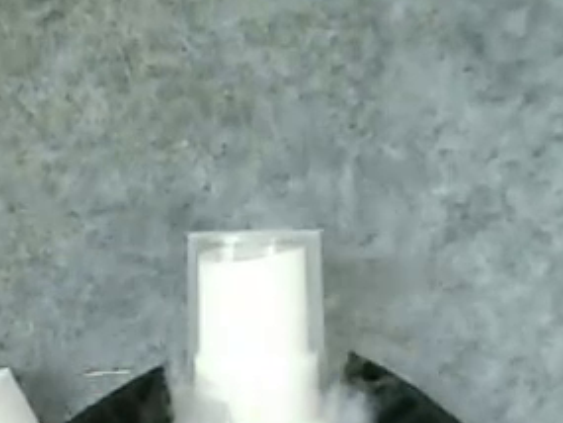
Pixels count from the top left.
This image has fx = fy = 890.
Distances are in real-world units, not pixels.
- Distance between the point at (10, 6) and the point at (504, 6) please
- My estimate is 3.0 inches.
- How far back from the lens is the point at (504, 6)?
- Its depth is about 5.2 inches.
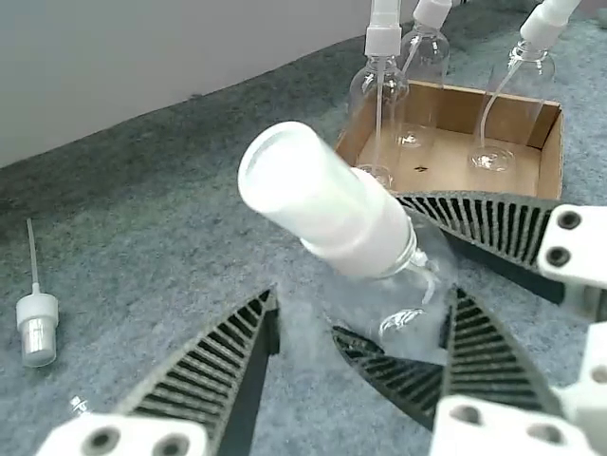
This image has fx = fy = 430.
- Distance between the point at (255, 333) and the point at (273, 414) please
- My estimate is 6.1 inches.
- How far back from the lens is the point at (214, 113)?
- Its depth is about 17.5 inches.
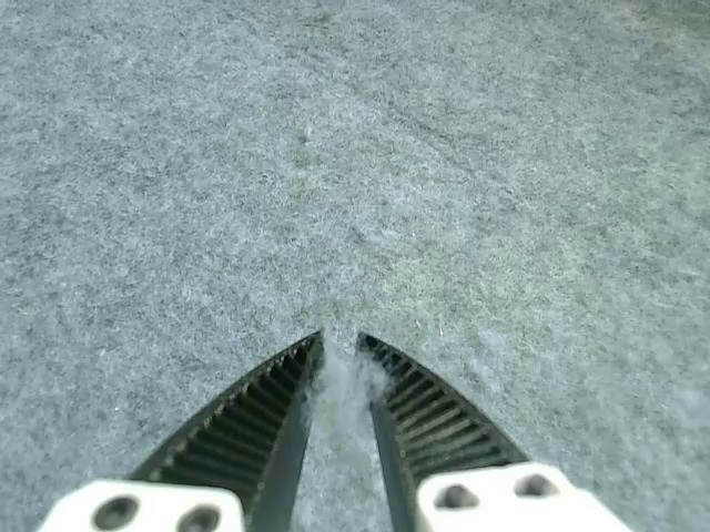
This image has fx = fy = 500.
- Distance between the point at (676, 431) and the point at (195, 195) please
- My estimate is 7.6 inches.
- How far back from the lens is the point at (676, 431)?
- Its depth is about 6.6 inches.
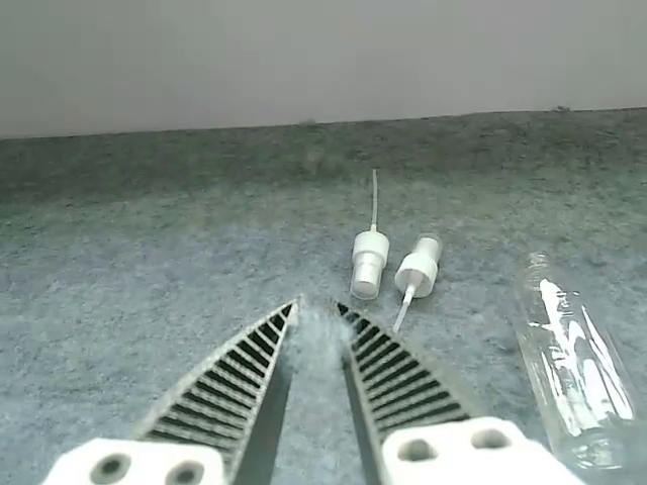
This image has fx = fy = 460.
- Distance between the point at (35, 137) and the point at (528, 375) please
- My estimate is 19.7 inches.
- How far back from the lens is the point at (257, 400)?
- Its depth is about 3.7 inches.
